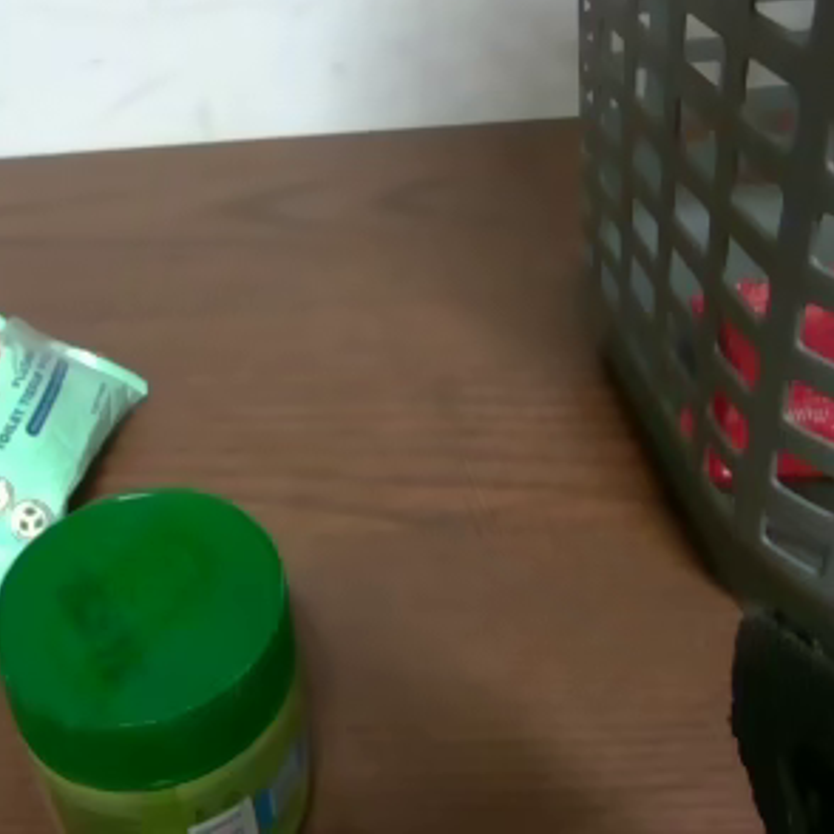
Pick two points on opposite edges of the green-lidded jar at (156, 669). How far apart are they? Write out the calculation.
Real size: about 6.2 cm
Endpoints: (3, 687), (296, 653)
Size in pixels = sqrt((296 - 3)^2 + (687 - 653)^2) = 295 px
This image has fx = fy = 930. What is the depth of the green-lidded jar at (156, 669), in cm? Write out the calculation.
Distance = focal length * real size / size in pixels = 930 * 6.2 / 295 = 19.5 cm
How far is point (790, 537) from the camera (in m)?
0.260
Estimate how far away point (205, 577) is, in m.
0.209
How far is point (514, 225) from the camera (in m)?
0.498
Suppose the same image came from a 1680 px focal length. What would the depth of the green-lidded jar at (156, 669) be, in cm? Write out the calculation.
Distance = focal length * real size / size in pixels = 1680 * 6.2 / 295 = 35.3 cm
